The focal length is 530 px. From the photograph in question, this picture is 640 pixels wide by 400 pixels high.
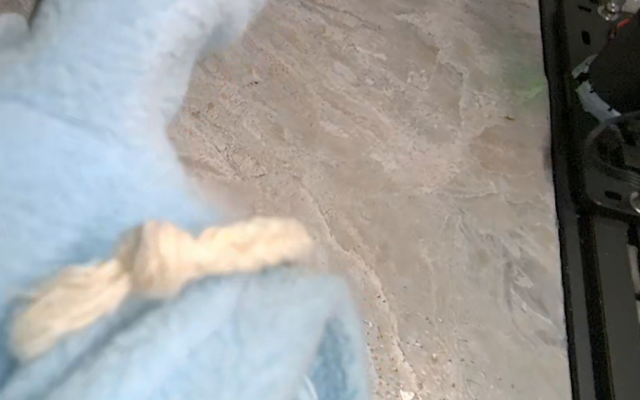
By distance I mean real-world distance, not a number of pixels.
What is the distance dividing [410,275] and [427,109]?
133mm

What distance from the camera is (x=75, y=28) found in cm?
7.8

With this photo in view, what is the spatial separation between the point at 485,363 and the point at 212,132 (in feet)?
0.700

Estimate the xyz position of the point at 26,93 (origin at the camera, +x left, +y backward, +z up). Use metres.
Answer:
(0.044, -0.072, 0.015)

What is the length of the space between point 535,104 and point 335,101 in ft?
0.502

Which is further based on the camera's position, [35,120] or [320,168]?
[320,168]

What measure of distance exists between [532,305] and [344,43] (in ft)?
0.725

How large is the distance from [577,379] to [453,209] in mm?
111

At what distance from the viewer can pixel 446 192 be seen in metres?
0.398

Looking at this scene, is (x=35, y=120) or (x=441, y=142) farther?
(x=441, y=142)

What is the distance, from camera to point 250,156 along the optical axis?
371 mm

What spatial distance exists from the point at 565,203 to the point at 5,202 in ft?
1.325

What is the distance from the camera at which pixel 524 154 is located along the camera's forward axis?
17.03 inches

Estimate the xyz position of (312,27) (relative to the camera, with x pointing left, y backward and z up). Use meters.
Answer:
(0.010, -0.451, 0.132)

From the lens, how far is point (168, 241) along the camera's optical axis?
68 millimetres

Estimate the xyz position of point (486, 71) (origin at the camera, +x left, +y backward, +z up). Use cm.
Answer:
(-12.1, -46.9, 9.4)

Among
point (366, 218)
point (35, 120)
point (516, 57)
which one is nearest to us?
point (35, 120)

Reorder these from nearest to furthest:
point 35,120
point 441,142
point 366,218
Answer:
point 35,120
point 366,218
point 441,142

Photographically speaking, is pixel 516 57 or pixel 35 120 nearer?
pixel 35 120

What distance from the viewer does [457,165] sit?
1.350 feet

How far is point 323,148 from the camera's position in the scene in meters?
0.390

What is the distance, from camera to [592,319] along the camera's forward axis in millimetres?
378

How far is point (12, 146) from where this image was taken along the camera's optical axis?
0.068 meters
